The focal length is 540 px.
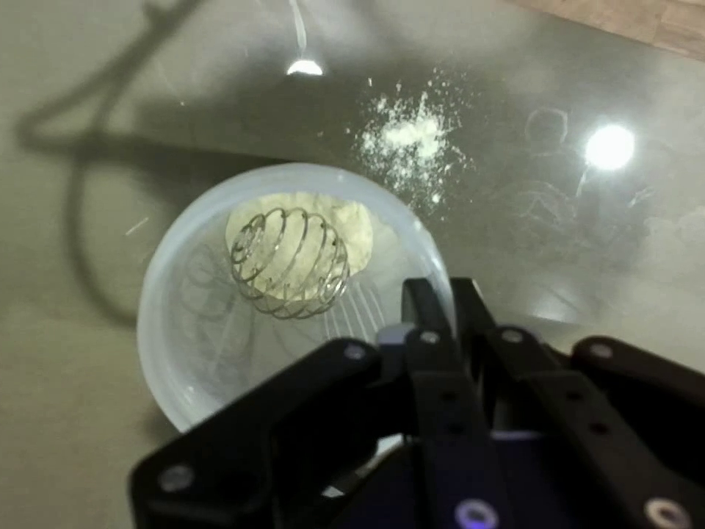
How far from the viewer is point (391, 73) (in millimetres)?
263

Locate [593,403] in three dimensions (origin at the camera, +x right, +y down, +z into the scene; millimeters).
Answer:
(43, 25, 97)

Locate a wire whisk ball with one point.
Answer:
[289, 264]

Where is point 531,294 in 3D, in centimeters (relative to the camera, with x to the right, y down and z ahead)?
(10.1, 1.7, 30.4)

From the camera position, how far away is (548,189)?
28.9 cm

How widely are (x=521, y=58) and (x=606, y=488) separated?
240mm

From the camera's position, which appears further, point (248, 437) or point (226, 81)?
point (226, 81)

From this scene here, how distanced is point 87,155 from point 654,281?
31.1 cm

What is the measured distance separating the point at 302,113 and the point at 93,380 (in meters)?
0.178

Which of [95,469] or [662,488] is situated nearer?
[662,488]

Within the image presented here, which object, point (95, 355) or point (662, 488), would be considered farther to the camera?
point (95, 355)

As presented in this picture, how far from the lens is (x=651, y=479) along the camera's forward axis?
7.5cm

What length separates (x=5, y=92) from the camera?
0.798 feet

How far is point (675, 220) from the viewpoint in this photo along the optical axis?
0.303 metres

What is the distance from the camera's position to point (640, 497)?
7.2 centimetres

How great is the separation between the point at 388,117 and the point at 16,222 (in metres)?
0.188

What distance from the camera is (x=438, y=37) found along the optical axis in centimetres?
26.1

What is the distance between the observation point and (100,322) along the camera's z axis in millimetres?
277
